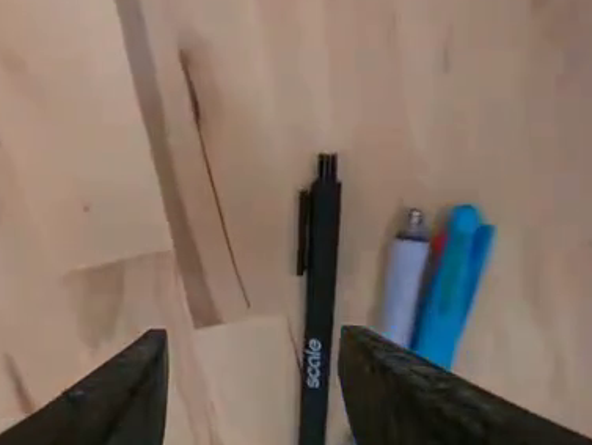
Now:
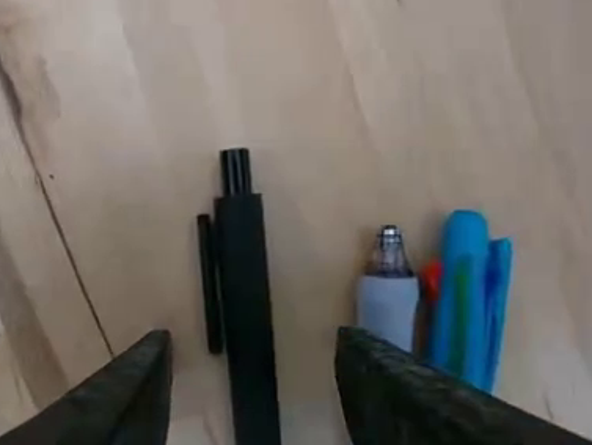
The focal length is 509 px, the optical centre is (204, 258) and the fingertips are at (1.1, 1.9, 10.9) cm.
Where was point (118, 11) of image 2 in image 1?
[265, 61]
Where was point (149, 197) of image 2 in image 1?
[271, 169]
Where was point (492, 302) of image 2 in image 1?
[474, 265]
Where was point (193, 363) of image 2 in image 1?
[284, 277]
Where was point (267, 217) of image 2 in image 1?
[343, 197]
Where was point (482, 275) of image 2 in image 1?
[470, 247]
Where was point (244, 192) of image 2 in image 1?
[331, 181]
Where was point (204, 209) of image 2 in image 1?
[305, 187]
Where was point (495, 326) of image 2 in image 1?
[473, 277]
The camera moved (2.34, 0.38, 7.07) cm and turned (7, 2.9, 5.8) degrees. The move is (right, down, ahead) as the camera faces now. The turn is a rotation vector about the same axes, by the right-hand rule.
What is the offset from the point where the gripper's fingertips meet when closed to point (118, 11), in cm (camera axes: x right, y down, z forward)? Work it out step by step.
Same point in image 1: (265, 61)
Lens distortion: small
With the camera's turn undone = (265, 61) rotated by (-7, -2.9, -5.8) degrees = (221, 127)
Shift in y = 127 - 11 = 116 px
Pixels from centre = 127 - 258 = -131 px
Depth = (focal length * move down - pixels from centre * move ahead) / shift = (509 * 0.38 - (-131) * 7.07) / 116 = (193.42 - (-926.17)) / 116 = 1119.59 / 116 = 9.7 cm
Right of the camera = (x - centre x) * depth / focal length = (118 - 204) * 9.7 / 509 = -1.6 cm
Down from the camera = (y - centre y) * depth / focal length = (11 - 258) * 9.7 / 509 = -4.7 cm
From the fingertips = (right, down, depth) - fingertips = (-1.6, -4.7, 9.7) - (1.1, 1.9, 10.9) = (-2.7, -6.6, -1.2) cm
Between the fingers? no
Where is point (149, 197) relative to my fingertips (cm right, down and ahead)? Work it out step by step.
Same point in image 1: (271, 169)
Lens distortion: small
With the camera's turn undone = (271, 169) rotated by (-7, -2.9, -5.8) degrees = (238, 227)
Shift in x = 238 - 149 = 89 px
Pixels from centre = 238 - 204 = 34 px
Depth = (focal length * move right - pixels from centre * move ahead) / shift = (509 * 2.34 - 34 * 7.07) / 89 = (1191.06 - 240.38) / 89 = 950.68 / 89 = 10.7 cm
Right of the camera = (x - centre x) * depth / focal length = (149 - 204) * 10.7 / 509 = -1.2 cm
Down from the camera = (y - centre y) * depth / focal length = (197 - 258) * 10.7 / 509 = -1.3 cm
From the fingertips = (right, down, depth) - fingertips = (-1.2, -1.3, 10.7) - (1.1, 1.9, 10.9) = (-2.3, -3.2, -0.2) cm
Between the fingers? no
